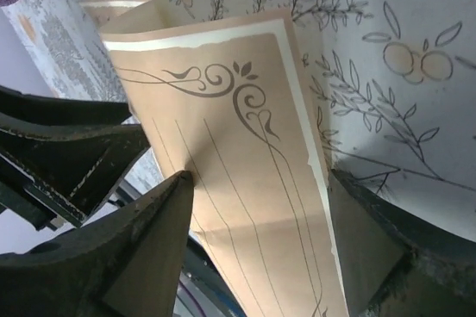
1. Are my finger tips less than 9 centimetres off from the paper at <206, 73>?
Yes.
